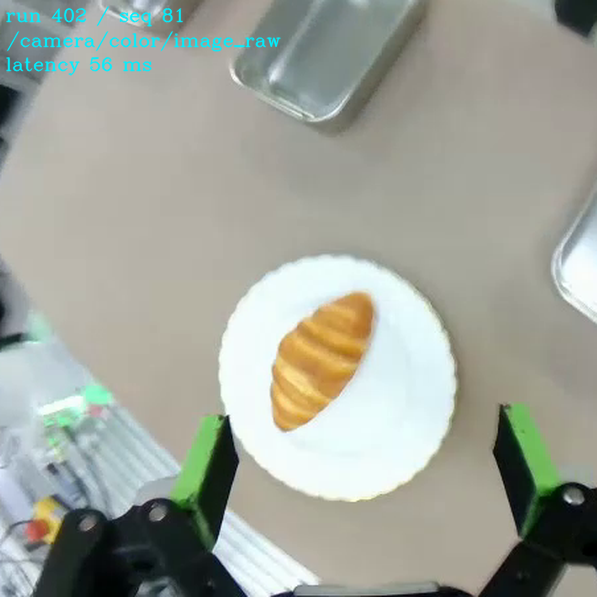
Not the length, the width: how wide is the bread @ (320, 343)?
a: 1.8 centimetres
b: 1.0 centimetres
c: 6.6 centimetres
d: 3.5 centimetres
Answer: c: 6.6 centimetres
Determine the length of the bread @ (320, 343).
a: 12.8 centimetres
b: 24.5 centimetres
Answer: a: 12.8 centimetres
